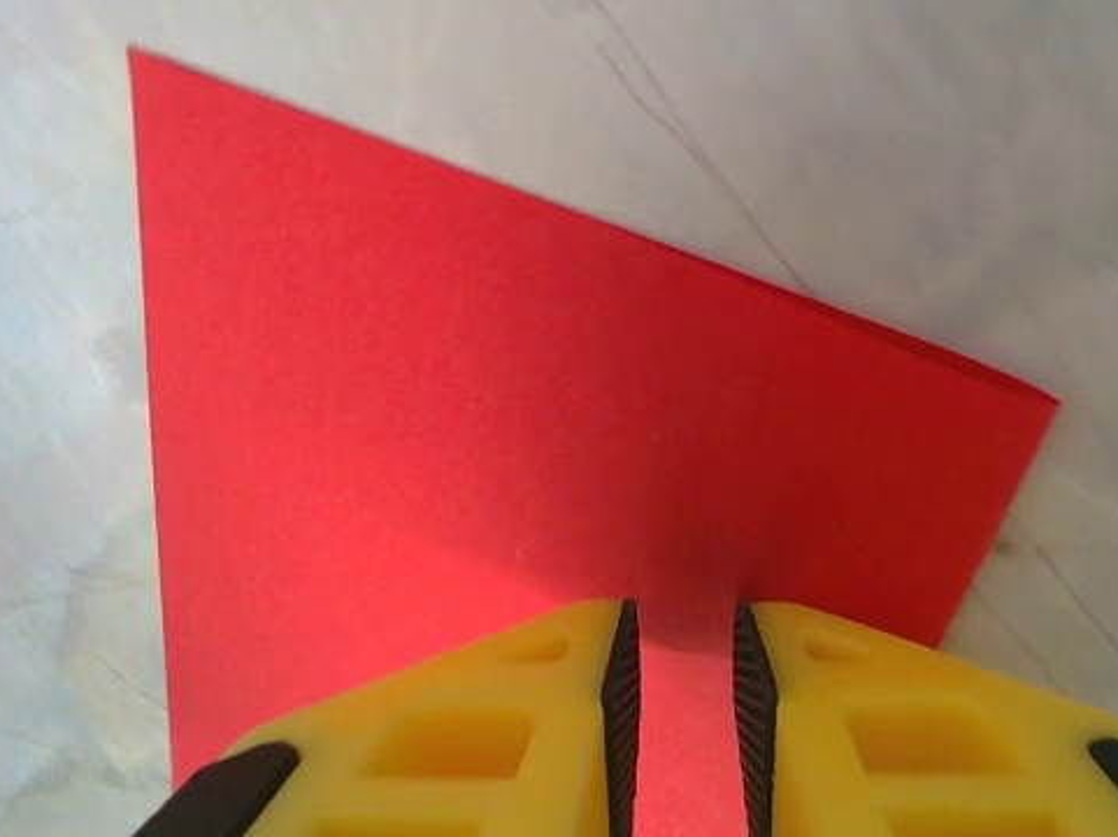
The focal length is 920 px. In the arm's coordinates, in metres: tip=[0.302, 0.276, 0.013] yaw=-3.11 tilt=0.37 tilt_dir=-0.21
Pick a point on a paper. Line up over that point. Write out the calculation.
Paper: pixel (521, 415)
Spot straight below the gripper: (695, 629)
Offset right in the picture ≈ -0.018 m
Offset up in the picture ≈ 0.022 m
Picture right, in the arm's axes = (cos(yaw), sin(yaw)) = (cos(-3.11), sin(-3.11)) = (-1.000, -0.032)
Picture up, in the arm's axes = (-sin(yaw), cos(yaw)) = (0.032, -1.000)
Move = offset right × picture right + offset up × picture up = -0.018 × (-1.000, -0.032) + 0.022 × (0.032, -1.000) = (0.019, -0.021) m
New position = tip + move = (0.302, 0.276) + (0.019, -0.021) = (0.321, 0.255) m
Length of the move = √(0.019² + (-0.021)²) = 0.028 m
Lined up to begin with (within 0.02 m)? 0.028 ≥ 0.02, so no
